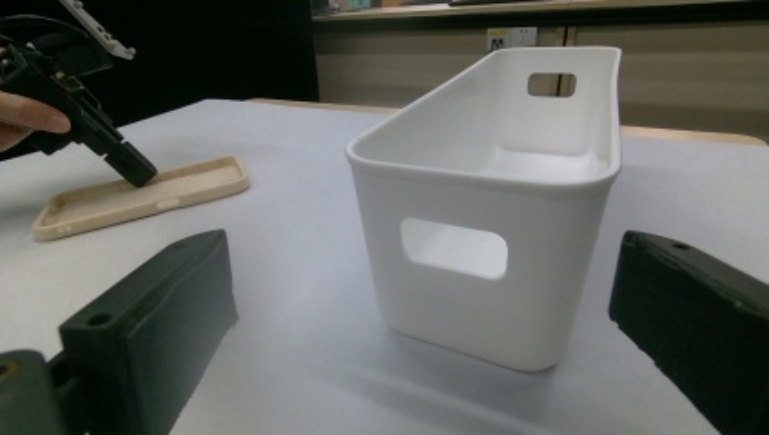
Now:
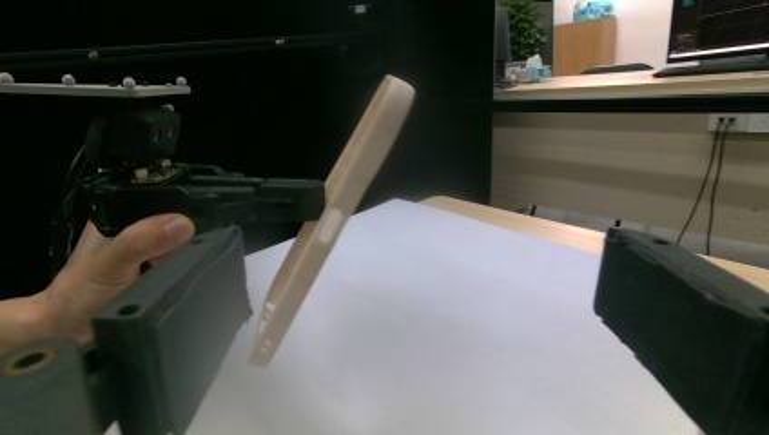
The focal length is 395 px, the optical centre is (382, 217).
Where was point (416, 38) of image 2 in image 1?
out of view
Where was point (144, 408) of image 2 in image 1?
on the gripper
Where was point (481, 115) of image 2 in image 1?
[303, 37]
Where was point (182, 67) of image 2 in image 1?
out of view
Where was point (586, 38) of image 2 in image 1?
out of view
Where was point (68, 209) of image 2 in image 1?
moved
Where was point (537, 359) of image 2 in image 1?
[306, 170]
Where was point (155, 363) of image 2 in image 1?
on the gripper
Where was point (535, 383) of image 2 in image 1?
[301, 180]
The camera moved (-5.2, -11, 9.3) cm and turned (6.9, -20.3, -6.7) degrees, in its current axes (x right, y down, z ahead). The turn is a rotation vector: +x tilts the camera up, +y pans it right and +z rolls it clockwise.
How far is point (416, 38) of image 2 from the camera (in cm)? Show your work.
In image 1: out of view, so can't triangulate
Estimated depth ~ 146.4 cm
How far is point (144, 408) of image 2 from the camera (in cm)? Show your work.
In image 1: it moves with the camera, so can't triangulate
Estimated depth ~ 6.1 cm
